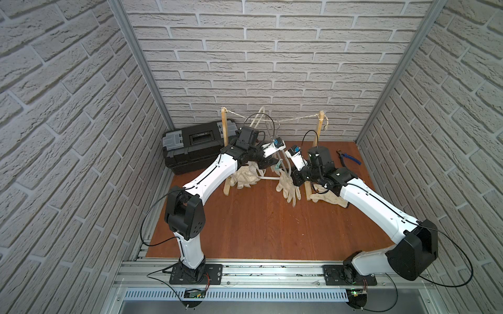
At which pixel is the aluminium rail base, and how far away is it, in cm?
(278, 286), 73.2 cm
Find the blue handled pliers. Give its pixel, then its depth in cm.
(341, 156), 113.9 cm
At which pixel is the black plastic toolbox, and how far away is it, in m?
(190, 150), 0.950 m
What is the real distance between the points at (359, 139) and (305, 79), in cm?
57.2
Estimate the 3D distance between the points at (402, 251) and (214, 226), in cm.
70.2
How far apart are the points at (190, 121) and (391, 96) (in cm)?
111.8
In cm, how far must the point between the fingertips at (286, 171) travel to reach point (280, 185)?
14.0
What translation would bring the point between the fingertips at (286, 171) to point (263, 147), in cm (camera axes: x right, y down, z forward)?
-10.0, -9.7, -5.5
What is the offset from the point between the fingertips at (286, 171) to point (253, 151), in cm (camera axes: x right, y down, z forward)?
-13.8, -8.2, -9.2
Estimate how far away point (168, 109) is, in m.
1.086
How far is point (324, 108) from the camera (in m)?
1.092
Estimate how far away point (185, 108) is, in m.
1.092
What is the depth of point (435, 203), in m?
0.721
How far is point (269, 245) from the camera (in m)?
0.830
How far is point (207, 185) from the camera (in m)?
0.514
